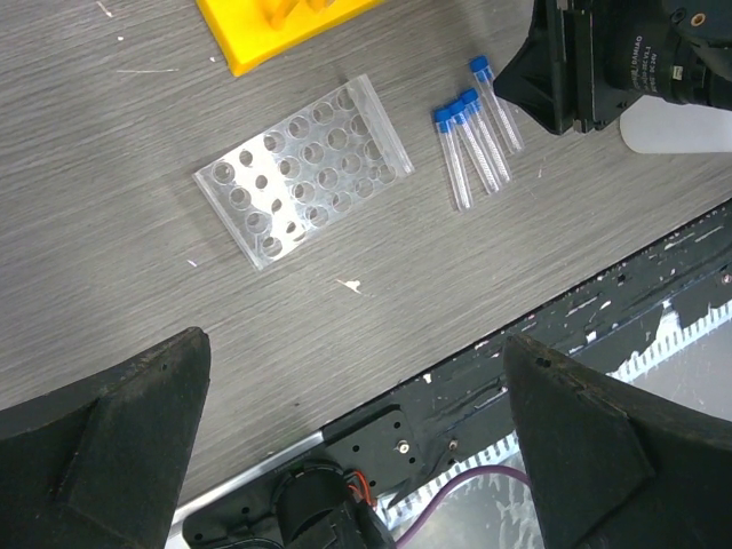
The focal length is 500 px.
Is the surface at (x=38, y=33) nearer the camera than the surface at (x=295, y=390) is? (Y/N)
Y
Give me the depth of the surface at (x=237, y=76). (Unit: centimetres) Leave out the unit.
33.4
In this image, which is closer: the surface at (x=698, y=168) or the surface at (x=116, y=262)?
surface at (x=116, y=262)
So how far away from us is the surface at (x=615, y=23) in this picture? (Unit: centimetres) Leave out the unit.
25.8
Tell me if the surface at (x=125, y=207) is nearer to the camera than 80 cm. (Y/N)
Y
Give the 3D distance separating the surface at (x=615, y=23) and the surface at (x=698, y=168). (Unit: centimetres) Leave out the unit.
30.6
